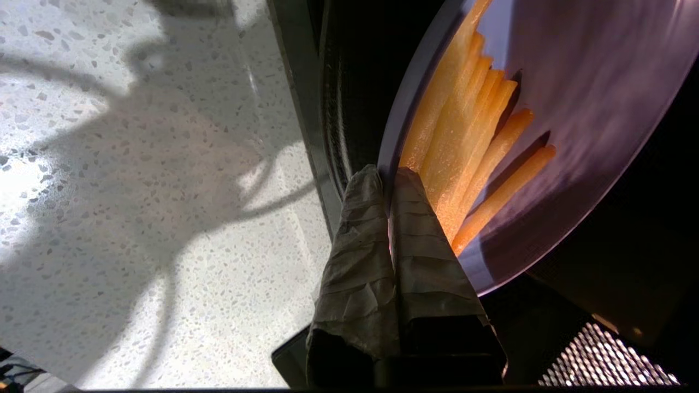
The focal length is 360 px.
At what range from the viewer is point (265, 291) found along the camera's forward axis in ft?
0.943

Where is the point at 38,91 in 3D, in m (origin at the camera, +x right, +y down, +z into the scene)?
(-0.128, -0.045, 0.147)

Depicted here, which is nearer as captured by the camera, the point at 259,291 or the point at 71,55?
the point at 71,55

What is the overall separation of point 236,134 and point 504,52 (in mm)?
147

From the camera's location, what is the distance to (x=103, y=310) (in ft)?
0.688

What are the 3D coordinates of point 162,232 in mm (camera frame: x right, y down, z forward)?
(-109, 19, 209)

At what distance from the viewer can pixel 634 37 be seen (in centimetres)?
18.0

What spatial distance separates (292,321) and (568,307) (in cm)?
22.4

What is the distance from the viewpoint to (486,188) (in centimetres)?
20.1

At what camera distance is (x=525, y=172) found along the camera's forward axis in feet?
0.683

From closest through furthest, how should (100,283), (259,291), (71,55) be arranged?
(71,55) < (100,283) < (259,291)

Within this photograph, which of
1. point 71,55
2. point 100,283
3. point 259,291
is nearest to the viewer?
point 71,55

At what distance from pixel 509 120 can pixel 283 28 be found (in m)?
0.131

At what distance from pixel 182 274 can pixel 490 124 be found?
20.4cm

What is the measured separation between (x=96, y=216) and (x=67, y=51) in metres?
0.080

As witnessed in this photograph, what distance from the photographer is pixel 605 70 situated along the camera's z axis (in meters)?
0.190

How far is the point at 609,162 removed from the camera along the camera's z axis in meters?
0.217

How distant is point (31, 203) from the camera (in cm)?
16.3

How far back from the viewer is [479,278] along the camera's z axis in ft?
0.723

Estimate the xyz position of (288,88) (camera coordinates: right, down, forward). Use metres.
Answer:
(-0.036, -0.067, 0.215)

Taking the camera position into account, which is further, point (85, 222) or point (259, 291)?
point (259, 291)

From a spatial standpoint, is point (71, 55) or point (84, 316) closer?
point (71, 55)

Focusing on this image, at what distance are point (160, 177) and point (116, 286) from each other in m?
0.073
